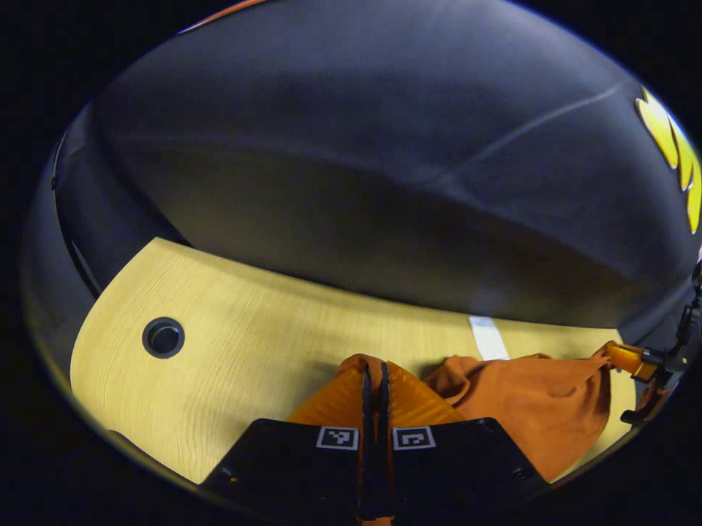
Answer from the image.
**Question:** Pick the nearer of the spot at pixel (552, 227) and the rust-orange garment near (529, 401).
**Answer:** The spot at pixel (552, 227).

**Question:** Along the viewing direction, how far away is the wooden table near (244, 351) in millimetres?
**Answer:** 205 millimetres.

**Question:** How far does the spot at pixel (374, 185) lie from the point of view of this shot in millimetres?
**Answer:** 138 millimetres.

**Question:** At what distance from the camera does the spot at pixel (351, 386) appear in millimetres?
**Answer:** 107 millimetres.

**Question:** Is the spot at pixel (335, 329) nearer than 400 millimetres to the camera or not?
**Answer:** Yes.

